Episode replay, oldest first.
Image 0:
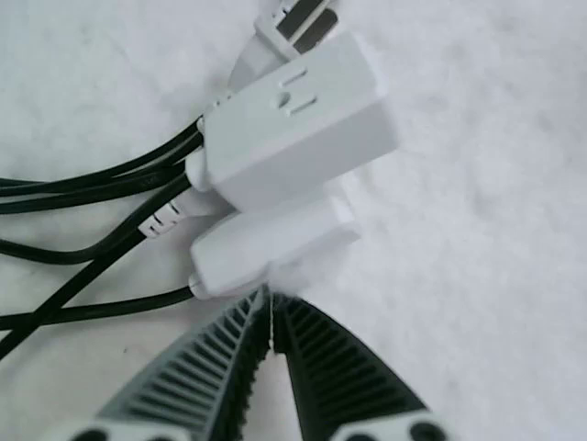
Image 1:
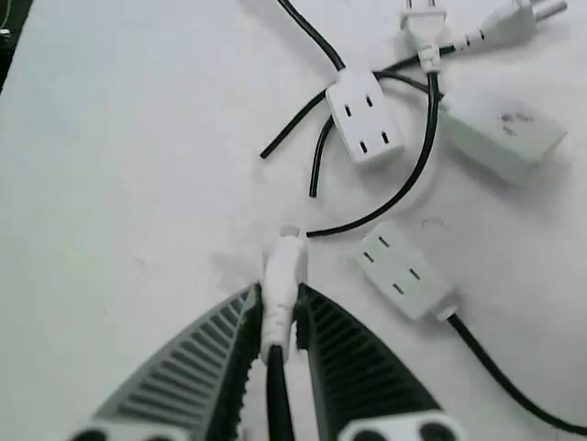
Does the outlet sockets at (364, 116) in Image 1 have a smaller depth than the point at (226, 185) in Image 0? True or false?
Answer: false
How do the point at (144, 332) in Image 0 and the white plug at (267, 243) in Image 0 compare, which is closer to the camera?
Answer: the white plug at (267, 243) in Image 0
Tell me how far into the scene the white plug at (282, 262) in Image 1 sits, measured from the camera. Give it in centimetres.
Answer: about 12.9 centimetres
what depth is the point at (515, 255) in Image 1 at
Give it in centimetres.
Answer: about 21.0 centimetres
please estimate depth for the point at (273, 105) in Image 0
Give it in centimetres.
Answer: about 10.5 centimetres
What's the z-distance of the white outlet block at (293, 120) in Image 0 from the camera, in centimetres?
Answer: about 9.9 centimetres
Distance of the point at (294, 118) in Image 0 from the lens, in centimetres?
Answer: about 9.9 centimetres
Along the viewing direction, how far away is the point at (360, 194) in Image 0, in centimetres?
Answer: about 14.4 centimetres
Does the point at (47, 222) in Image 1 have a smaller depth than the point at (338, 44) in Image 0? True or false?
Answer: false
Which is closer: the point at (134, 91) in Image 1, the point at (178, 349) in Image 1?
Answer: the point at (178, 349) in Image 1
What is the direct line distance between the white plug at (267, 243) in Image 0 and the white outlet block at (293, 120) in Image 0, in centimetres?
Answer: about 3.6 centimetres
